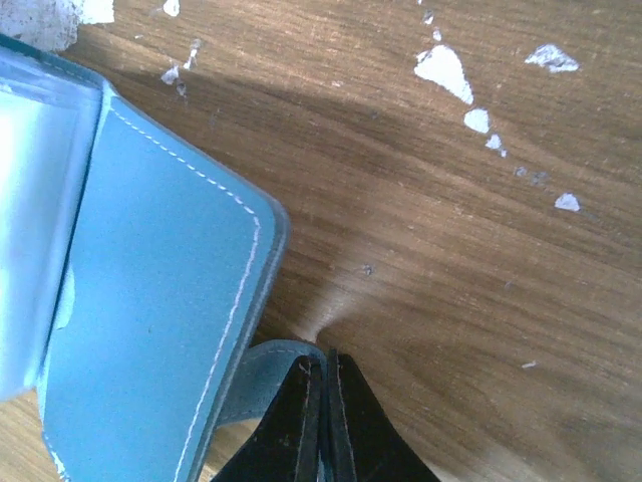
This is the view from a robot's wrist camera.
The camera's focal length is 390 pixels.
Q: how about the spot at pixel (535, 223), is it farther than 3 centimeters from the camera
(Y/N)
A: Y
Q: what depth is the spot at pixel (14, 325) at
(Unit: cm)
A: Looks like 9.6 centimeters.
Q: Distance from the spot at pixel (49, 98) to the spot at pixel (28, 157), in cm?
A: It comes to 1.4 centimeters.
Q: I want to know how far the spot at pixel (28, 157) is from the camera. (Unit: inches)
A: Estimated at 3.4 inches.
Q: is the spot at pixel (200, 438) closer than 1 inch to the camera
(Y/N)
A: N
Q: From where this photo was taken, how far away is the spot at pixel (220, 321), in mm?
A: The camera is 72 millimeters from the spot at pixel (220, 321).
